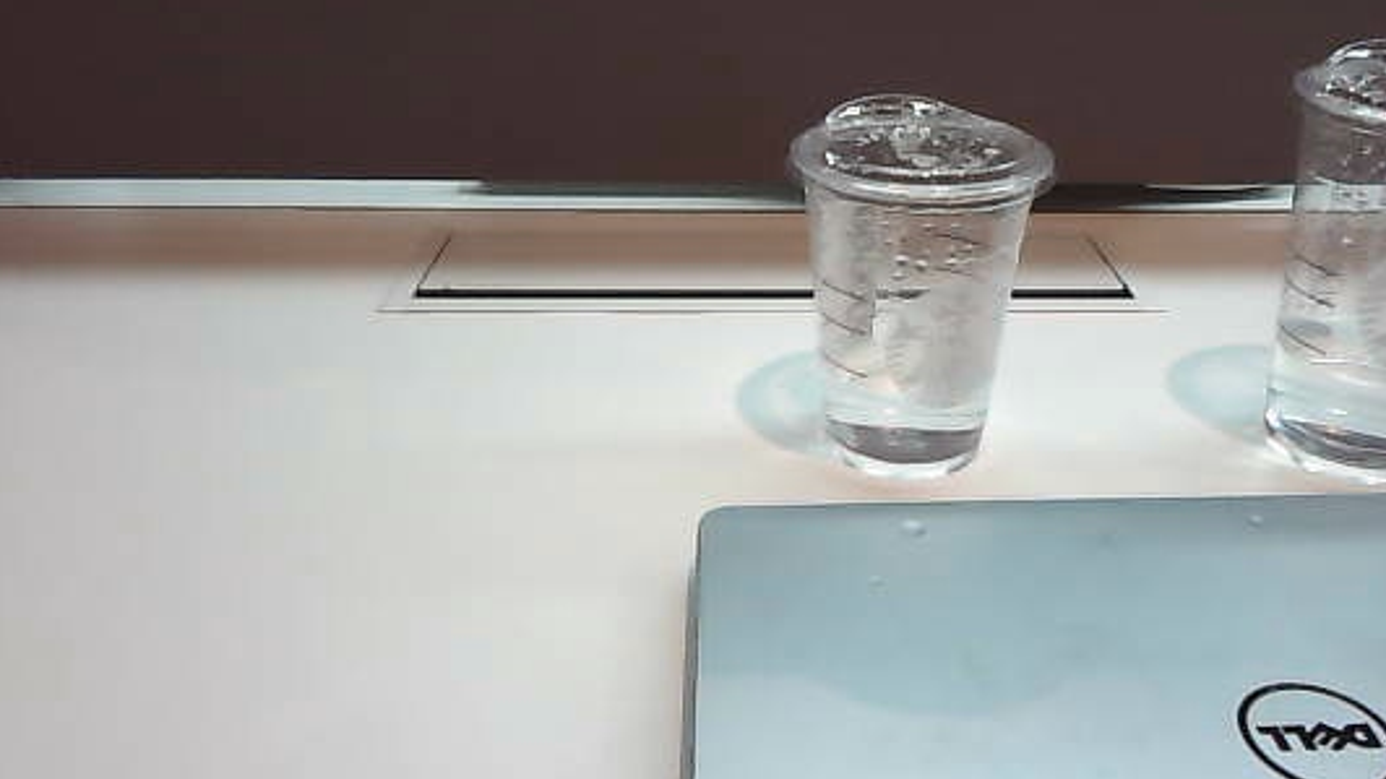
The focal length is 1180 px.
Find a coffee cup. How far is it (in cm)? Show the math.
Position in the image: (915, 300)
Opposite edges: (844, 450), (937, 103)
Span in the image = √((937 − 844)² + (450 − 103)²) = 359 px
Actual span ≈ 13.9 cm
Depth = focal length × actual span ÷ span in the image = 1180 × 13.9 ÷ 359 = 45.7 cm
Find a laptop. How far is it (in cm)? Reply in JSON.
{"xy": [1126, 652], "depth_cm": 34.0}
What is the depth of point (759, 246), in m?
0.69
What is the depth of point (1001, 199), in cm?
40.8
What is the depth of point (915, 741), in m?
0.31
